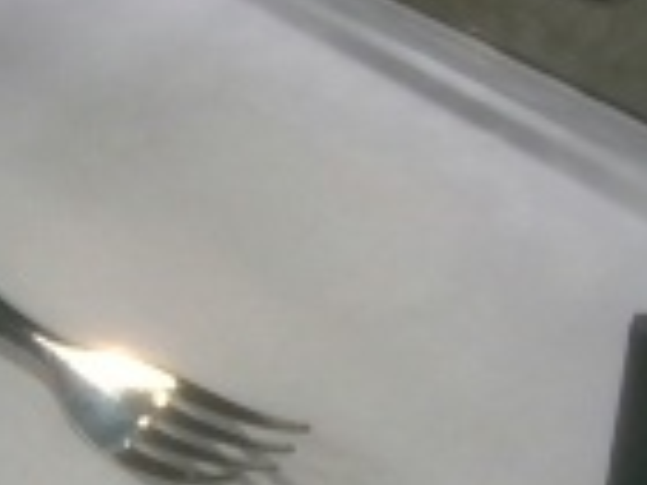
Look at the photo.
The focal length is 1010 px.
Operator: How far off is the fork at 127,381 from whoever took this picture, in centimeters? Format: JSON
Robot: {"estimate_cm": 22.4}
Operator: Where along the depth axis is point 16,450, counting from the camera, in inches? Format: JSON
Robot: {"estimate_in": 8.4}
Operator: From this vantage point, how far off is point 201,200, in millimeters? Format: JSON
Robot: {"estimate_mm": 259}
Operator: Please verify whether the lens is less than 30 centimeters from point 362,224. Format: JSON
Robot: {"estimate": true}
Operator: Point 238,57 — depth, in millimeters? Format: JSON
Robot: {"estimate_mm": 295}
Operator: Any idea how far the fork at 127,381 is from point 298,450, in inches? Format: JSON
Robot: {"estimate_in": 1.7}
